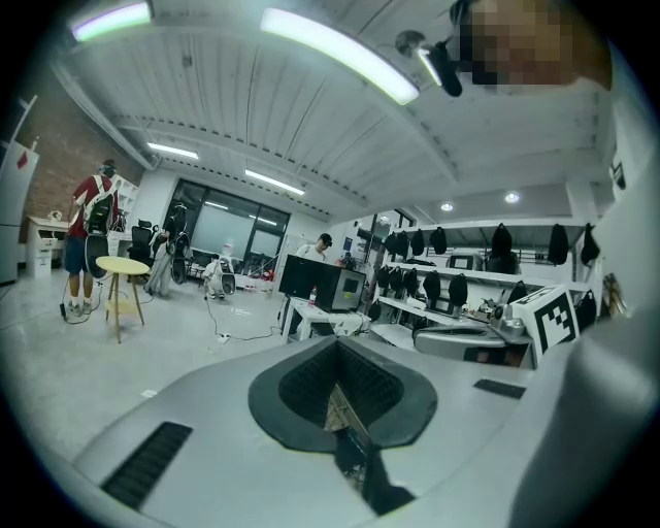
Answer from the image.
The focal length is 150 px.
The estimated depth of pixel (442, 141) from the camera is 130 centimetres.
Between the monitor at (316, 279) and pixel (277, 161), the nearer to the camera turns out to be the monitor at (316, 279).
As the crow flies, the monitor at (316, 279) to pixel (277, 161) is 223 centimetres.
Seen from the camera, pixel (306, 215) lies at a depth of 475 centimetres.
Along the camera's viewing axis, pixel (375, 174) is 238 centimetres out.
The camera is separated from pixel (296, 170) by 255 centimetres.
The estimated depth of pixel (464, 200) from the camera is 328 centimetres.
